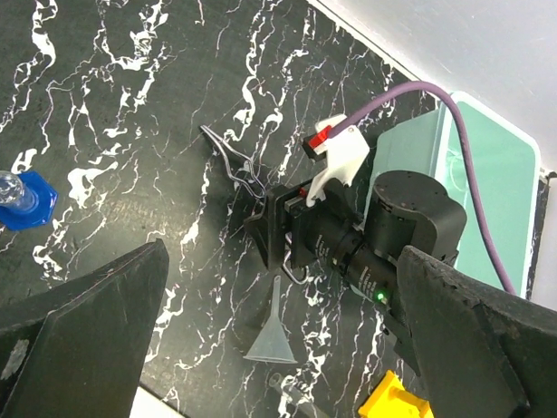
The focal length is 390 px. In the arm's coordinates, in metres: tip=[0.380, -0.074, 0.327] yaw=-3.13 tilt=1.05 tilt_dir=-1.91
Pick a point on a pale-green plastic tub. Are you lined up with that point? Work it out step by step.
Pale-green plastic tub: at (418, 146)
Spot straight below the gripper: (130, 237)
Offset right in the picture ≈ 0.320 m
Offset up in the picture ≈ 0.116 m
Picture right, in the arm's axes = (cos(yaw), sin(yaw)) = (cos(-3.13), sin(-3.13)) = (-1.000, -0.012)
Picture up, in the arm's axes = (-sin(yaw), cos(yaw)) = (0.012, -1.000)
Move = offset right · picture right + offset up · picture up = 0.320 · (-1.000, -0.012) + 0.116 · (0.012, -1.000) = (-0.319, -0.120) m
Goal = tip + move = (0.380, -0.074) + (-0.319, -0.120) = (0.061, -0.194) m
Length of the move = √((-0.319)² + (-0.120)²) = 0.341 m
Lined up (within 0.02 m)? 0.341 ≥ 0.02, so no
